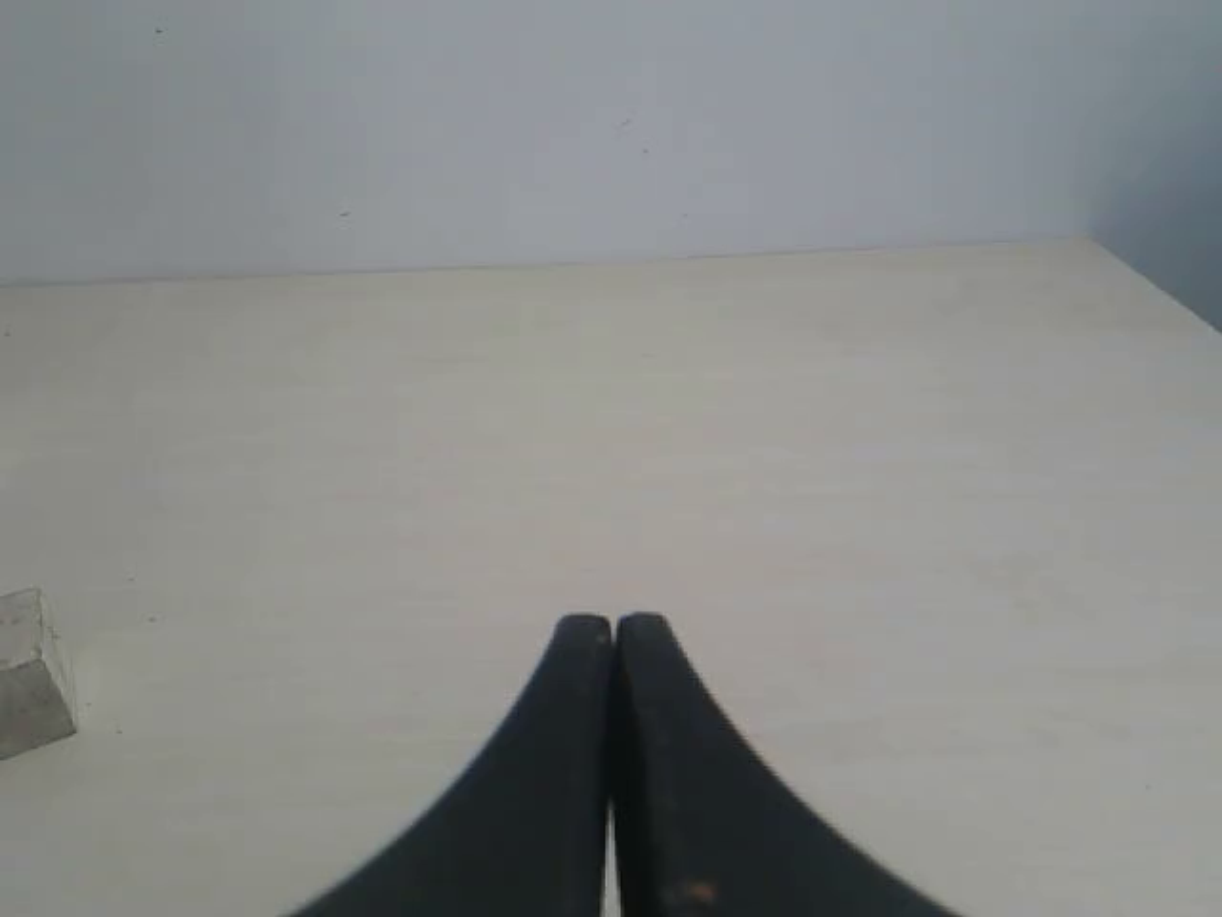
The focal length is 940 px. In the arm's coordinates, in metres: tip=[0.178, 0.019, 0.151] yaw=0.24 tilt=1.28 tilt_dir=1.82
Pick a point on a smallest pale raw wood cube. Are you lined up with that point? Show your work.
Smallest pale raw wood cube: at (35, 679)
Spot straight below the gripper: below the image
Offset right in the image ~ -0.194 m
Offset up in the image ~ 0.128 m
Image right, in the arm's axes = (cos(yaw), sin(yaw)) = (cos(0.24), sin(0.24)) = (0.971, 0.238)
Image up, in the arm's axes = (-sin(yaw), cos(yaw)) = (-0.238, 0.971)
Move = offset right * image right + offset up * image up = -0.194 * (0.971, 0.238) + 0.128 * (-0.238, 0.971) = (-0.219, 0.078) m
Goal = tip + move = (0.178, 0.019) + (-0.219, 0.078) = (-0.041, 0.097) m
Distance to move = sqrt((-0.219)**2 + 0.078**2) = 0.232 m
Lined up (within 0.02 m)? 0.232 >= 0.02, so no
